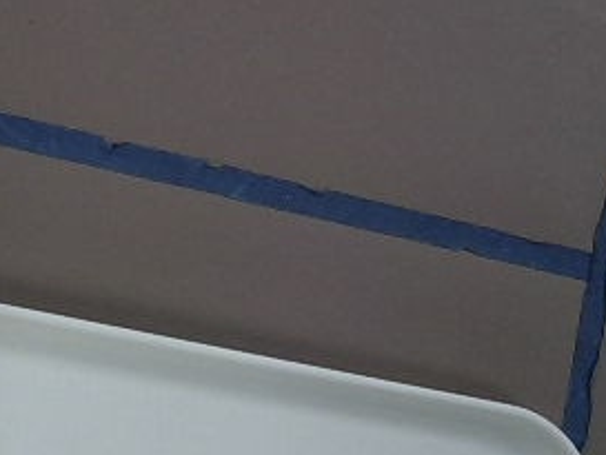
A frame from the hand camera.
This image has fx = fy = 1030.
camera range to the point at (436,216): 33 cm
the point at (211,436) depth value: 31 cm
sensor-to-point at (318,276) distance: 32 cm
